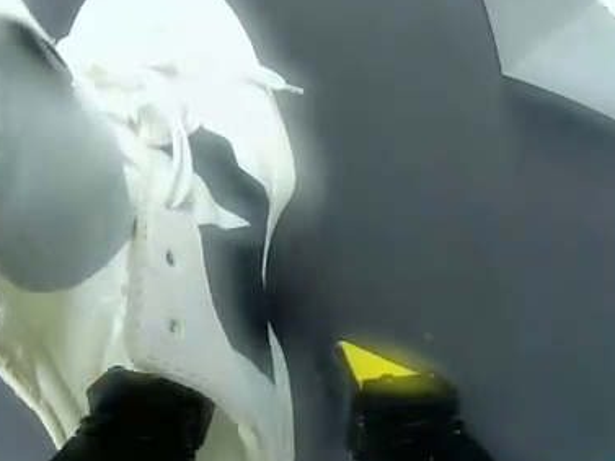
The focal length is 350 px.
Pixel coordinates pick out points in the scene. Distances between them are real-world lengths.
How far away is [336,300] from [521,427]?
0.580 ft

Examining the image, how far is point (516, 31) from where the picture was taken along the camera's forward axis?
0.552 feet

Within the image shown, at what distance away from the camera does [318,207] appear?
17.7cm

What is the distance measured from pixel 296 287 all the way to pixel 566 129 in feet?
0.748

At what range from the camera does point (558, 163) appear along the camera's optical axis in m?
0.194

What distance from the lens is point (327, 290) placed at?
17.5 cm

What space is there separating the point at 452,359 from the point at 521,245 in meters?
0.082

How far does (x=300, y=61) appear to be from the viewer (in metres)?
0.180

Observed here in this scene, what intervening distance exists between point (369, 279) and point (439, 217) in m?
0.053

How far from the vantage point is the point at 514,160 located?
0.190 m

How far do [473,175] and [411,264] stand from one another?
0.067 meters

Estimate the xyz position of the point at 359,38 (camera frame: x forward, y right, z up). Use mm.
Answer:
(184, 34, 116)

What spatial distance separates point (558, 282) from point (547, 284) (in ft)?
0.041

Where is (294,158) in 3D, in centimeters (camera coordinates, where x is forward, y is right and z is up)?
(17.6, -0.7, 3.7)

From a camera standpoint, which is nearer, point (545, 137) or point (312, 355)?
point (312, 355)

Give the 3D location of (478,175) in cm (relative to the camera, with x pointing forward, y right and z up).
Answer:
(18.6, 10.3, 3.2)

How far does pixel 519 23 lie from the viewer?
0.163m

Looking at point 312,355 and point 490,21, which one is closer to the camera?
point 312,355

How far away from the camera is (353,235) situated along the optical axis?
178mm

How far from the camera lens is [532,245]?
0.188 m
